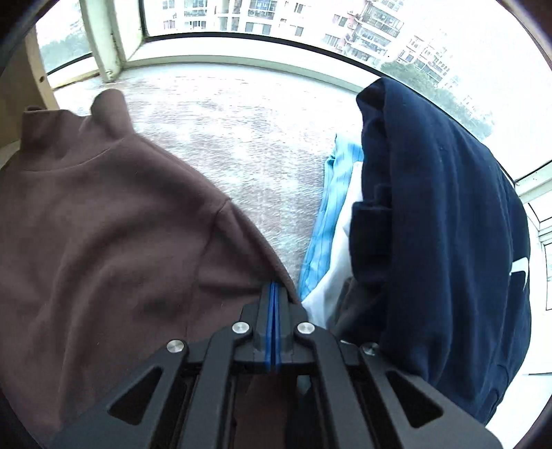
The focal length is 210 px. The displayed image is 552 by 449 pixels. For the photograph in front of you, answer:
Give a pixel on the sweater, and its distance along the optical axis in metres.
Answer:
(103,225), 0.109 metres

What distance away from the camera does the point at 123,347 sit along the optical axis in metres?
0.096

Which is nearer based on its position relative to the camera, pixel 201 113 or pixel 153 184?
pixel 153 184

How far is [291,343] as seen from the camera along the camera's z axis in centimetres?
7.0

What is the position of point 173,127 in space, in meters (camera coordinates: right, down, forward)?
(-0.103, -0.103, 0.175)

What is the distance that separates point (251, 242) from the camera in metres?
0.133

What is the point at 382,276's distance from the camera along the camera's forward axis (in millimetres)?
69

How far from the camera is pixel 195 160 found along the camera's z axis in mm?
170

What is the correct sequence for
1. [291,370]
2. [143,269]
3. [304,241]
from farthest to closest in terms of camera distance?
1. [304,241]
2. [143,269]
3. [291,370]

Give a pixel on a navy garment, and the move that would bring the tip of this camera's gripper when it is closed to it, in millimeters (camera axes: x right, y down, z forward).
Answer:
(431, 225), offset (48, -39, -75)

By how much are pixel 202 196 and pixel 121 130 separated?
0.107m

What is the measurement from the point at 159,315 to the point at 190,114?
0.188 metres

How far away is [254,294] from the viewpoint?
4.96 inches

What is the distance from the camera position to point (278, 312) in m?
0.089

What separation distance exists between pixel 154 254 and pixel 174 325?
0.047 meters

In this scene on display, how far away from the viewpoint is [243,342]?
70 mm

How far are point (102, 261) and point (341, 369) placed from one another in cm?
14.7

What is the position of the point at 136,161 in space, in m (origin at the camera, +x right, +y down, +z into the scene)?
(-0.105, -0.053, 0.128)

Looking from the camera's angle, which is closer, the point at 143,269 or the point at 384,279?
the point at 384,279
